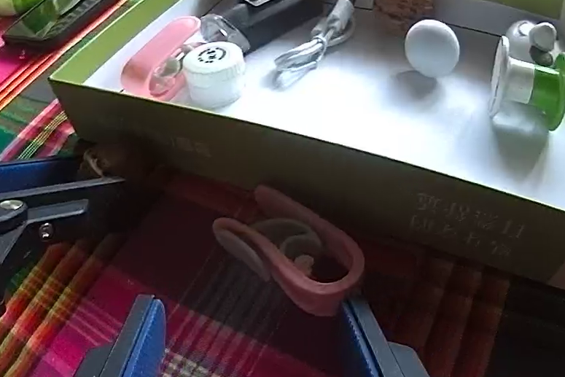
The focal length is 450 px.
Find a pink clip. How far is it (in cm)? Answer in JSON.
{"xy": [304, 232], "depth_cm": 13.4}
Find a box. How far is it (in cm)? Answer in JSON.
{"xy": [385, 121], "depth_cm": 17.5}
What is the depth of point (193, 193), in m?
0.17
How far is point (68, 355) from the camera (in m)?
0.13
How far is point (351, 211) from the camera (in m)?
0.14
